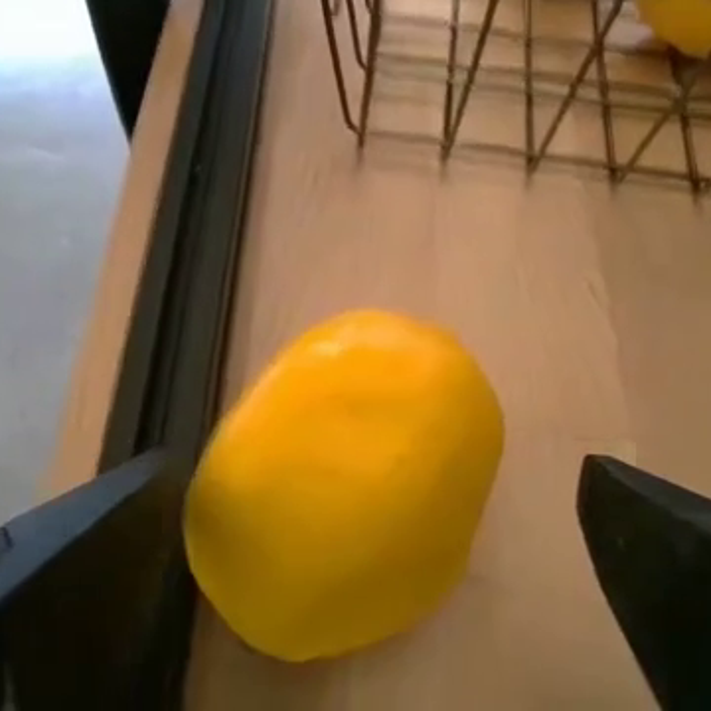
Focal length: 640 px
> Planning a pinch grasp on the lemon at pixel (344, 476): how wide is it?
Maybe 1.9 inches.
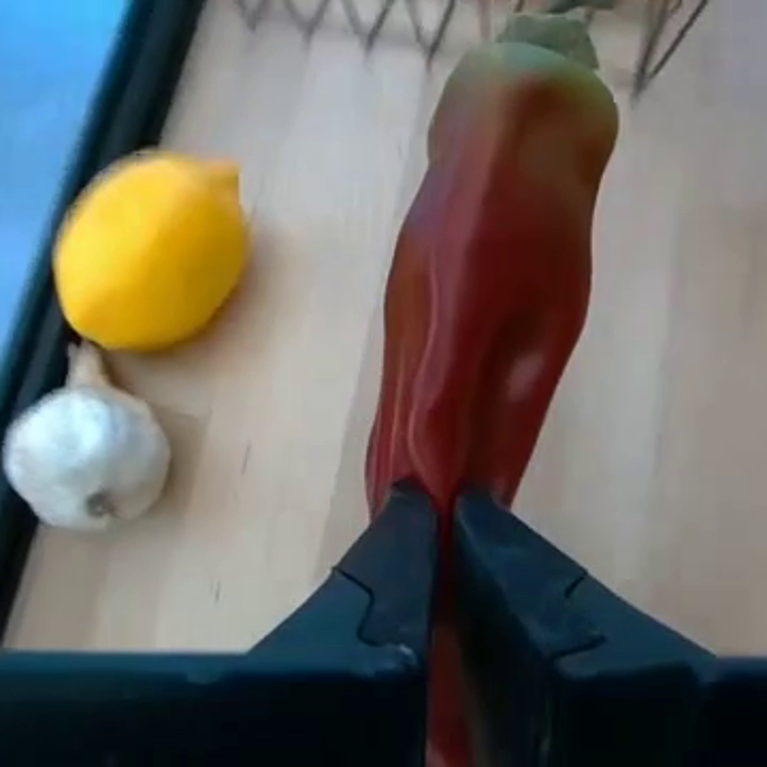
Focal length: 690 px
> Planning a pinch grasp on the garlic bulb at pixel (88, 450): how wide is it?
Maybe 1.6 inches.
